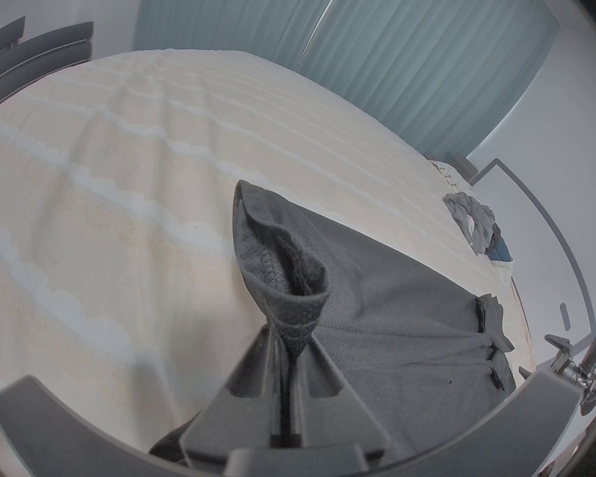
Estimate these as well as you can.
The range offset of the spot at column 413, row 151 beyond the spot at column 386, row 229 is 762mm.
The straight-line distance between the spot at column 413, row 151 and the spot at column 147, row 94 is 1287mm.
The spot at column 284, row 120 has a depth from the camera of 264mm.
